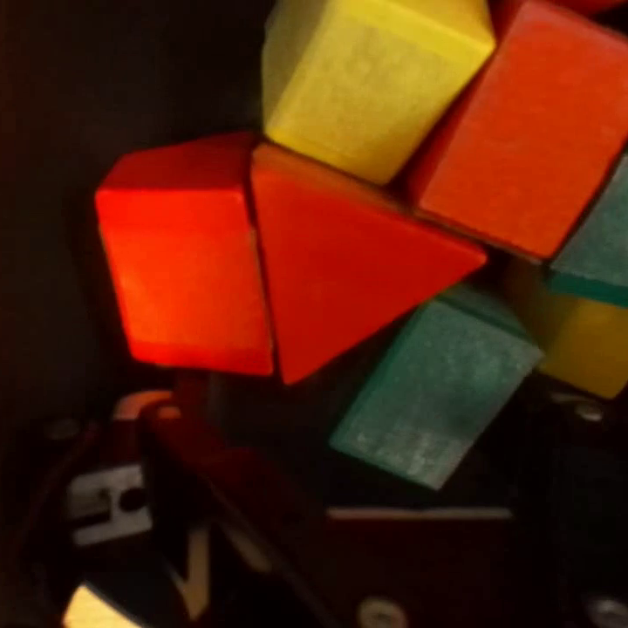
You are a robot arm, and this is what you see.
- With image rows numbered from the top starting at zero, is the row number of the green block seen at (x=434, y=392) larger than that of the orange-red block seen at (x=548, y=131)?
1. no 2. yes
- 2. yes
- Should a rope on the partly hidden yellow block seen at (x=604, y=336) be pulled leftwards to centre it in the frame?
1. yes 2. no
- 1. yes
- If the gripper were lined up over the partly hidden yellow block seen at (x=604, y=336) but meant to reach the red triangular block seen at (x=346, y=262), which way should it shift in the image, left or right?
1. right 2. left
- 2. left
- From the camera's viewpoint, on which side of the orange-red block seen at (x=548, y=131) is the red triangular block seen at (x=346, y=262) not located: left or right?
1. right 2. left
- 1. right
